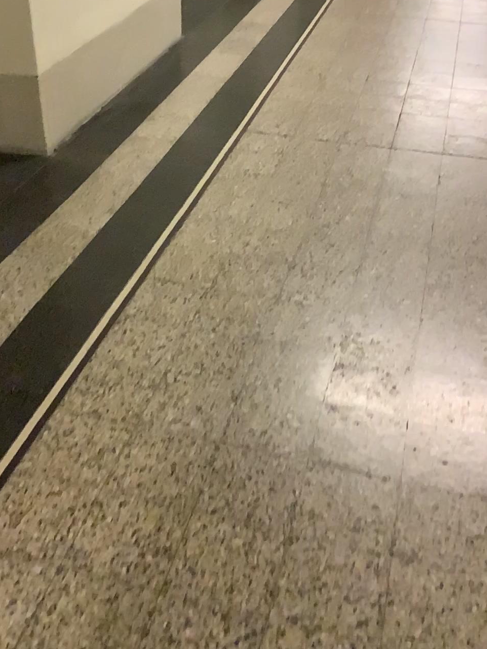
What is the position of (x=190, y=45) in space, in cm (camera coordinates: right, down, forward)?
(-28, -150, 428)

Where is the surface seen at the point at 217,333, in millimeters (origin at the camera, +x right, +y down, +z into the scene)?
(-69, 23, 2192)

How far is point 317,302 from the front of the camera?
7.61 feet

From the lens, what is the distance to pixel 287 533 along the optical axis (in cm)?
166

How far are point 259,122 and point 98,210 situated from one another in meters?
1.00

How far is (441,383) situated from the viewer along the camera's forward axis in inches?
81.2

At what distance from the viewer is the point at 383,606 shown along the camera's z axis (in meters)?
1.53

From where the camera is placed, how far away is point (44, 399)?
1.95 metres

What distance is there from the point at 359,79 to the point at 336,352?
7.19ft

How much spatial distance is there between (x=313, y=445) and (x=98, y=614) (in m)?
0.61

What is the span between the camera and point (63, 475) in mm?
1759

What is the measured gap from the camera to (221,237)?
8.55ft

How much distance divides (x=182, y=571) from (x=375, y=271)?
1.20 meters

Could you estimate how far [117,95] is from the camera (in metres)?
3.66

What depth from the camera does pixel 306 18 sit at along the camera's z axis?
4.73 metres

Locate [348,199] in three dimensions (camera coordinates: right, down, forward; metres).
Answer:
(0.37, -0.44, 2.86)

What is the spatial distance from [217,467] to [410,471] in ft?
1.37

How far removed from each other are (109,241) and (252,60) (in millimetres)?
1928
